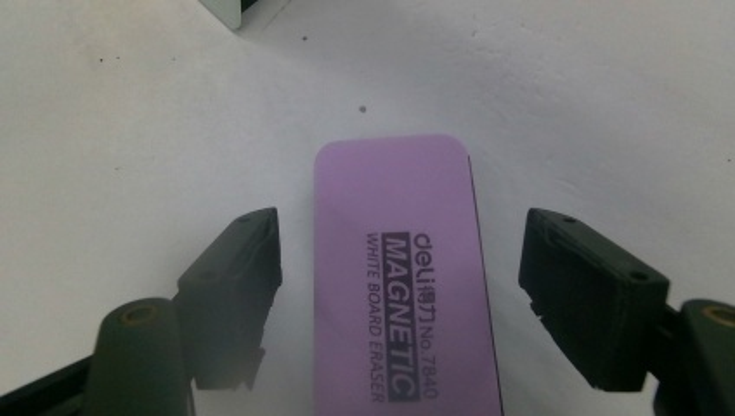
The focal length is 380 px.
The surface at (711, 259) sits 13.3 centimetres from the camera.
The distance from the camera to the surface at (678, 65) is 15.6 centimetres.
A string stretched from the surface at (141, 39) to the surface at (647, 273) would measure 21.1 centimetres.
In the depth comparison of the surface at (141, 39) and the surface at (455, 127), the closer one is the surface at (455, 127).
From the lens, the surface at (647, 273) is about 6.7 centimetres away.
